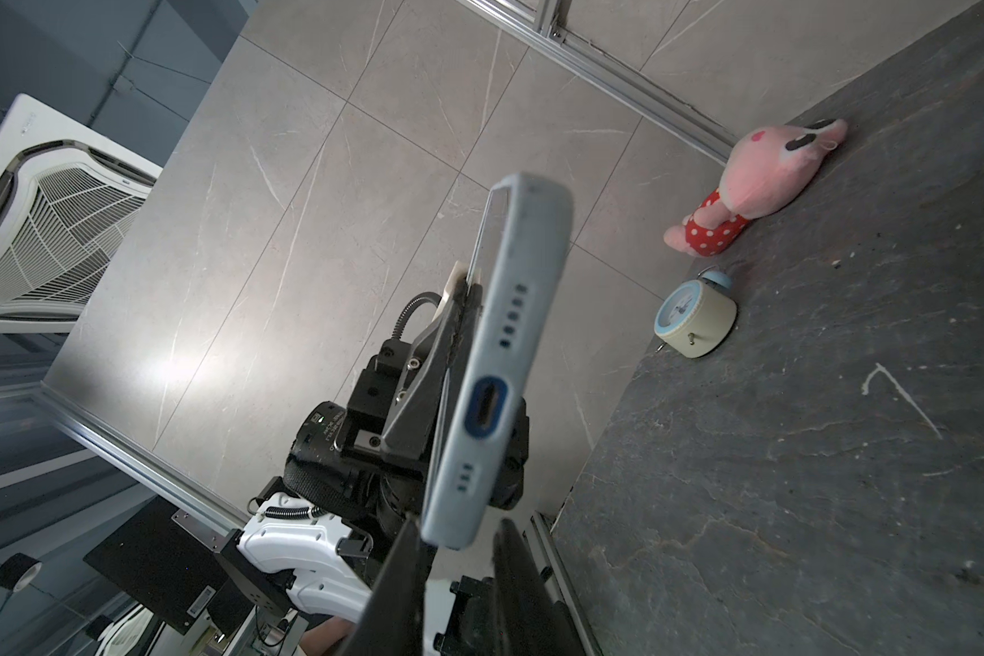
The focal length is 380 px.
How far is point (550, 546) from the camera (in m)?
0.586
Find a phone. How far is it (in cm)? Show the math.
Position in the image: (534, 247)
Opposite edges: (458, 548), (539, 177)
Size in pixels = √((539 − 458)² + (548 − 177)²) = 380 px
Actual size ≈ 6.8 cm
Distance = focal length × actual size ÷ size in pixels = 380 × 6.8 ÷ 380 = 6.8 cm
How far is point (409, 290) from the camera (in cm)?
71.7
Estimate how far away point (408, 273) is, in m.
0.718
